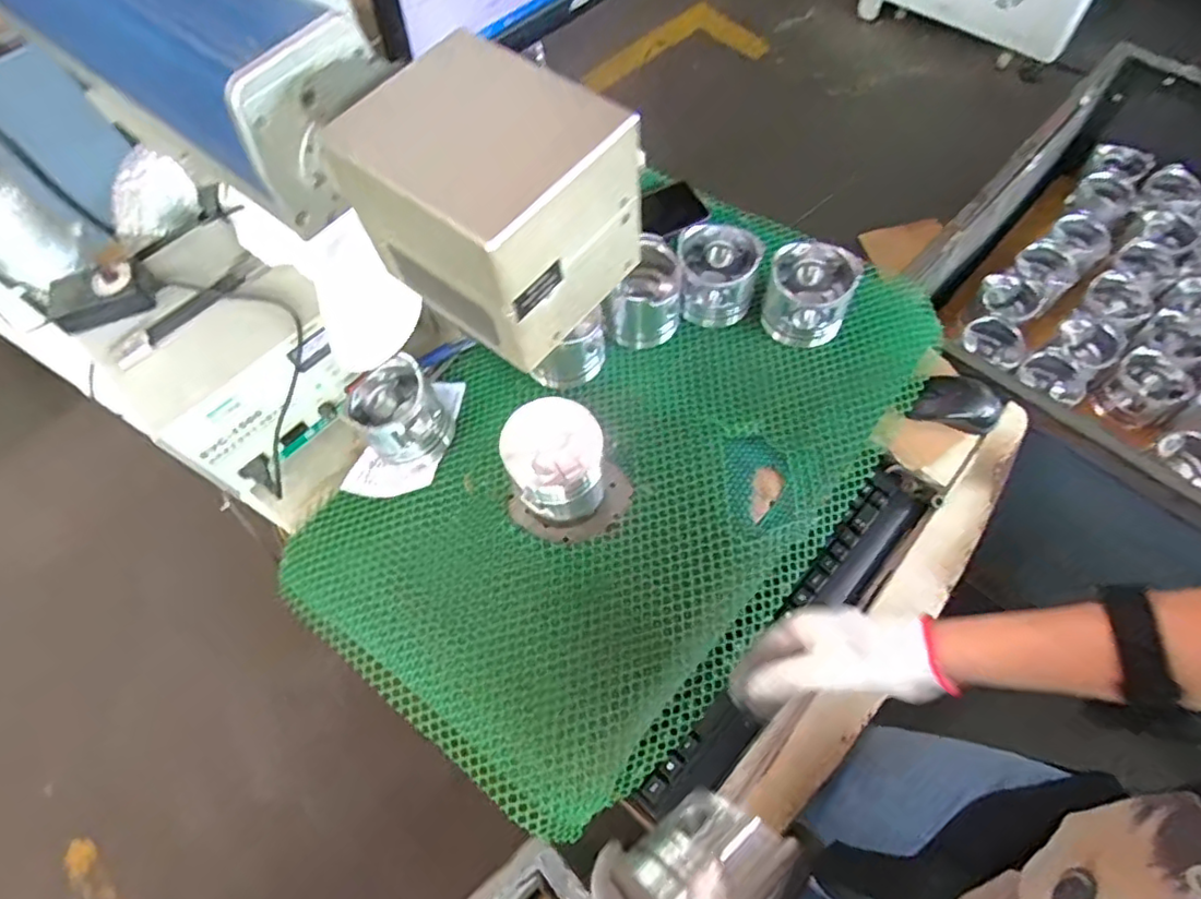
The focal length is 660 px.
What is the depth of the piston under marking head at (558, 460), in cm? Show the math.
Endpoints: (552, 396), (553, 522)
True size ≈ 12.0 cm
Size in pixels = √((553 - 552)² + (522 - 396)²) = 126 px
Distance from the camera = focal length × true size / size in pixels = 660 × 12.0 / 126 = 62.9 cm
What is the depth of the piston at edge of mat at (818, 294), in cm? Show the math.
Endpoints: (812, 239), (812, 348)
True size ≈ 12.1 cm
Size in pixels = 348 - 239 = 109 px
Distance from the camera = focal length × true size / size in pixels = 660 × 12.1 / 109 = 73.3 cm
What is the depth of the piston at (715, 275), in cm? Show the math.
Endpoints: (720, 223), (720, 328)
True size ≈ 12.0 cm
Size in pixels = 328 - 223 = 105 px
Distance from the camera = focal length × true size / size in pixels = 660 × 12.0 / 105 = 75.4 cm
